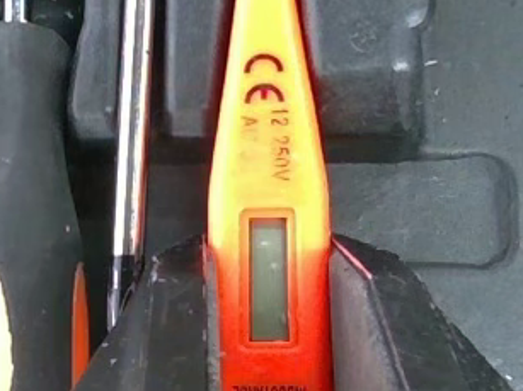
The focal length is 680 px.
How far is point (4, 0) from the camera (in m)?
0.113
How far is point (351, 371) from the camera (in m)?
0.079
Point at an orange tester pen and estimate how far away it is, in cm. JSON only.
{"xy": [268, 238], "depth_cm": 9.1}
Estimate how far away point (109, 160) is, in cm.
11.0
